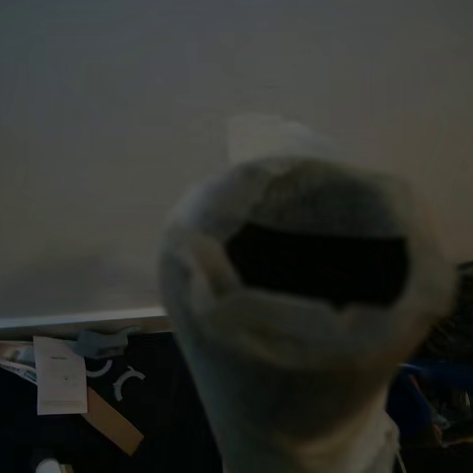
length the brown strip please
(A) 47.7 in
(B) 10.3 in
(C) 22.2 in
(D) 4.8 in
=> D
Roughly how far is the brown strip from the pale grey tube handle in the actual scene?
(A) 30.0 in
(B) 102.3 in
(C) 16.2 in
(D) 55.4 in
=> A
